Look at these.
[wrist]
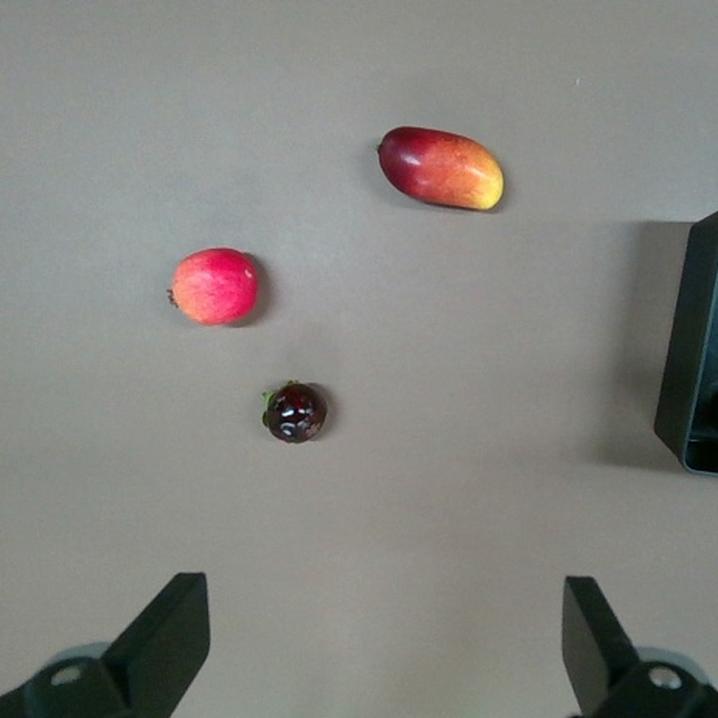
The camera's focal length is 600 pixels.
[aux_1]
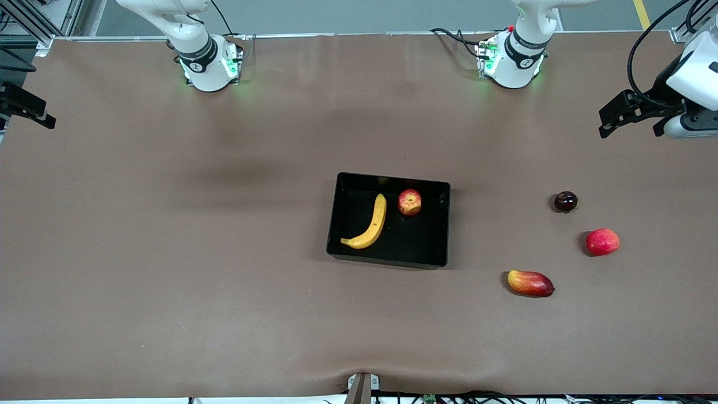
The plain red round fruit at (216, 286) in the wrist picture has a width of eight centimetres.
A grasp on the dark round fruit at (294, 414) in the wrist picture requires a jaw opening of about six centimetres.
